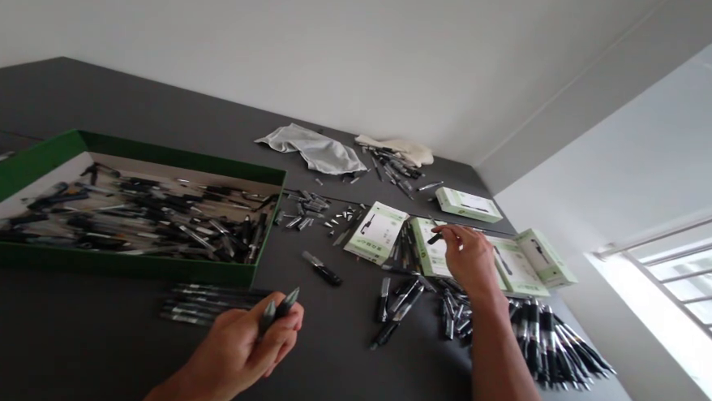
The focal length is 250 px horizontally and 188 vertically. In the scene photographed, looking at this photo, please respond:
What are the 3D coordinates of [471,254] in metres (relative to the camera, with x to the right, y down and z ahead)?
(0.166, 0.102, 0.356)

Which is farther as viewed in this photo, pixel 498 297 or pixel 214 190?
pixel 214 190

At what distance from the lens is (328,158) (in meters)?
0.608

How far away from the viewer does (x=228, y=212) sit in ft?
1.333

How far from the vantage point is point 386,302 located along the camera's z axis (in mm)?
353

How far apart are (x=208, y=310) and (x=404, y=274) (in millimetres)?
282

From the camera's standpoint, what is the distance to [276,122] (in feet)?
2.338

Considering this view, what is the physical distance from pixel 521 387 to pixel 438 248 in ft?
0.826

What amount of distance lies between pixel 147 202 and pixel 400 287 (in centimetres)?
41.2

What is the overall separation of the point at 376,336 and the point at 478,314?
135 mm

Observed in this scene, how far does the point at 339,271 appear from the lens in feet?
1.259

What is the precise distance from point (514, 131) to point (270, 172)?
2.517ft

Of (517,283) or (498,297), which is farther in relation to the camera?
(517,283)

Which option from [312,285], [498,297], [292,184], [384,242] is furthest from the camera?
[292,184]

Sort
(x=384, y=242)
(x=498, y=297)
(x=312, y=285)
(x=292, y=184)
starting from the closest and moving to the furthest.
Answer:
1. (x=498, y=297)
2. (x=312, y=285)
3. (x=384, y=242)
4. (x=292, y=184)

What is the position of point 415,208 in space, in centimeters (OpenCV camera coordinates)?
(13.3, 2.5, 56.6)

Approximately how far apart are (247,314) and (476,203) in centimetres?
59.2

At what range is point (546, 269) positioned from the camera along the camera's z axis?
1.563 ft

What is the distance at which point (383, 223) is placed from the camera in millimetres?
469

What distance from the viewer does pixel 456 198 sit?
0.606 m

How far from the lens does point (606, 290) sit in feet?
4.820

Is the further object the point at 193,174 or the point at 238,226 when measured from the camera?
the point at 193,174

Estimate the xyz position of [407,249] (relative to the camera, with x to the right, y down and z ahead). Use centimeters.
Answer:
(9.7, 12.1, 46.8)
